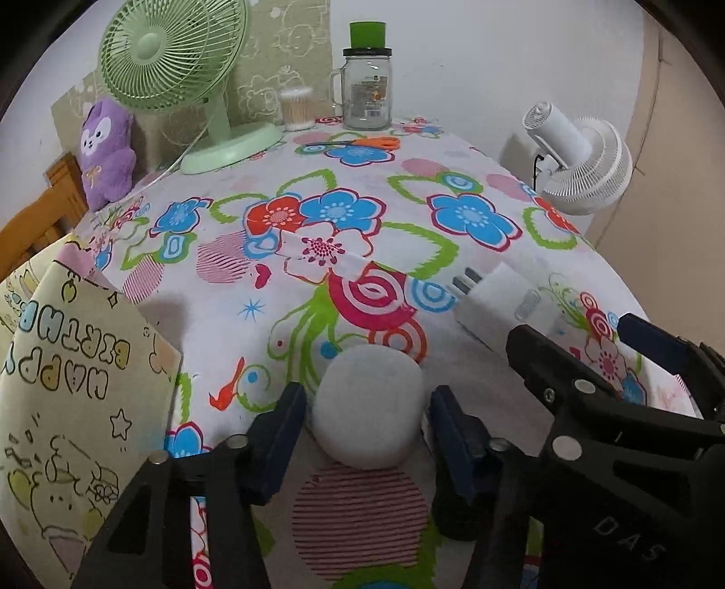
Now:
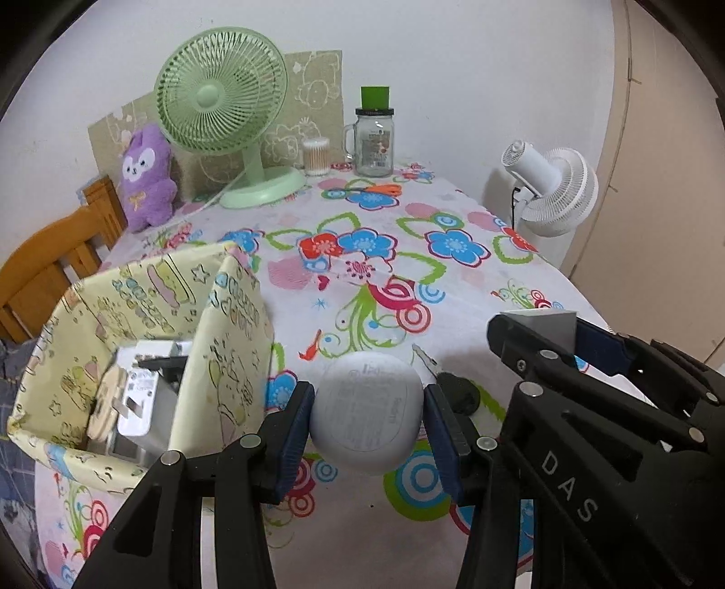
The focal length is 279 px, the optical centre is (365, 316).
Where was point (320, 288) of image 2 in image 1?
[257, 284]
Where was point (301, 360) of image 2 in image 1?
[211, 408]
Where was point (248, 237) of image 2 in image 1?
[190, 208]
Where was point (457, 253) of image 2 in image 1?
[474, 227]
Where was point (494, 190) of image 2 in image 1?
[512, 157]
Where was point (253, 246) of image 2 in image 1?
[194, 220]
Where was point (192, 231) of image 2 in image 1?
[142, 205]
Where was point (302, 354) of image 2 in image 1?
[214, 398]
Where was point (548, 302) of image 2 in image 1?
[602, 314]
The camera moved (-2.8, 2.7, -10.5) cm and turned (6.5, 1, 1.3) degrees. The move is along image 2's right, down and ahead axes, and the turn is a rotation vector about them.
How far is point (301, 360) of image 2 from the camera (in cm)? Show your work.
Same point in image 1: (211, 408)
Lens distortion: too large to triangulate
Depth ≈ 21.8 cm
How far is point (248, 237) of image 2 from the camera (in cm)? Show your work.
Same point in image 1: (190, 208)
Lens distortion: too large to triangulate
Depth ≈ 34.5 cm
